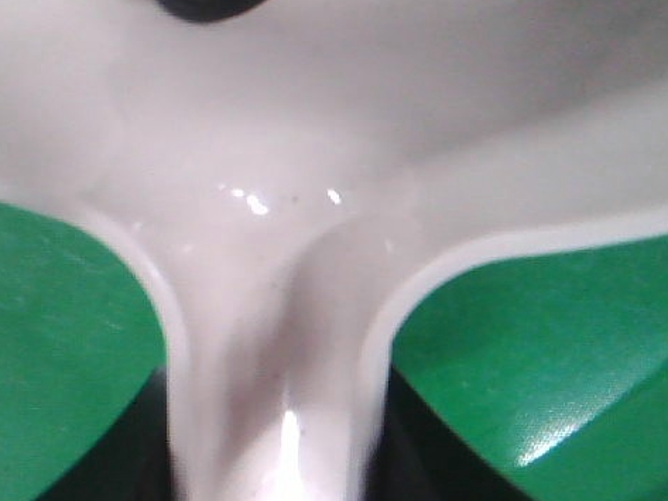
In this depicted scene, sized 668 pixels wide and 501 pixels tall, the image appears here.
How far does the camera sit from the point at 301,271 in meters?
0.109

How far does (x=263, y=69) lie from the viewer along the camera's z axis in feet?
0.378

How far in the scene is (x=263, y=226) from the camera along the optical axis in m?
0.112

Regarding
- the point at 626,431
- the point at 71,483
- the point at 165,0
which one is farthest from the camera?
the point at 626,431

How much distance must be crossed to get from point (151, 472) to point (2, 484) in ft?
0.653

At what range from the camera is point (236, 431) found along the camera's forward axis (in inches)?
3.60

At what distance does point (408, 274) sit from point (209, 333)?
0.104 feet

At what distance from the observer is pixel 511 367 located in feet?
0.633

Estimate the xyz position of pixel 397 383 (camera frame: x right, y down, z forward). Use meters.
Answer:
(0.009, 0.020, 0.107)

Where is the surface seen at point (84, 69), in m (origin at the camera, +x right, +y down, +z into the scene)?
(-0.040, -0.029, 0.108)

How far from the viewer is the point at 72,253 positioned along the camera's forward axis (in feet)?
0.558

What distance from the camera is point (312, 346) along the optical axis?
0.362ft

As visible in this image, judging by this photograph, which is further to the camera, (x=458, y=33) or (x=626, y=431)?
(x=626, y=431)

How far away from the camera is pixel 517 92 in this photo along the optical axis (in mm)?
116

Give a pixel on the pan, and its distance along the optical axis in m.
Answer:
[263, 140], 0.115 m

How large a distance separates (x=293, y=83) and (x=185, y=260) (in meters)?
0.034

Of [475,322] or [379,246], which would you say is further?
[475,322]

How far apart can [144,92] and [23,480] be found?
0.621 ft
